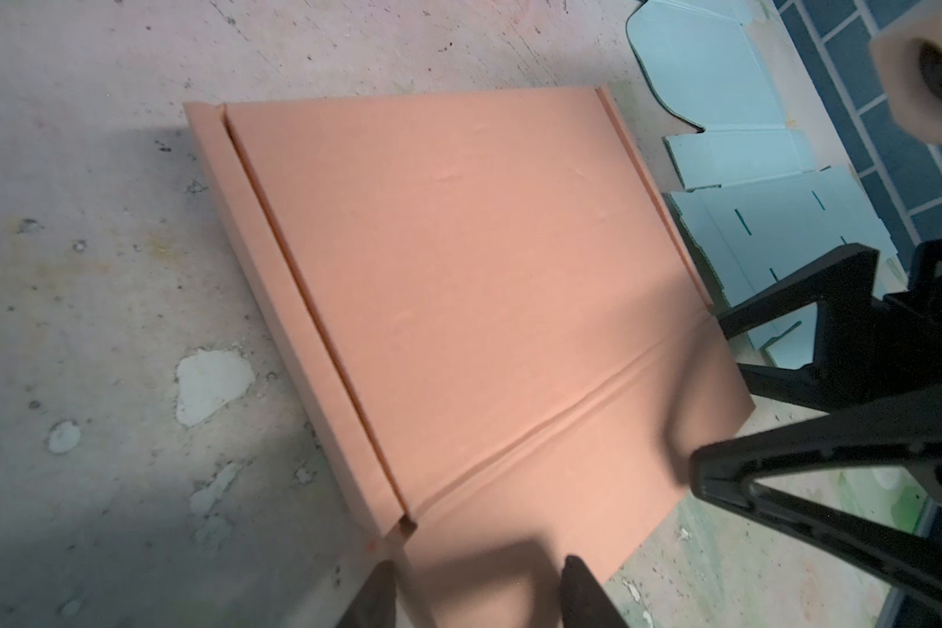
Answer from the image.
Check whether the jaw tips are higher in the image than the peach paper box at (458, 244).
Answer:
No.
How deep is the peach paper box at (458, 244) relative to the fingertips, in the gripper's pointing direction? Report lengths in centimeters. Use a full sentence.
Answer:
Projected onto the approach axis, the distance from the fingertips to the peach paper box at (458, 244) comes to 5.3cm.
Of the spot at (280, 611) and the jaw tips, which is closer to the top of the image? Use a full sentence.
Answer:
The jaw tips are nearer the top of the image than the spot at (280, 611).
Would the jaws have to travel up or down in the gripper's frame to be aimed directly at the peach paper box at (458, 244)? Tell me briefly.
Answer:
Go up.
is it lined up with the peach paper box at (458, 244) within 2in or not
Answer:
no
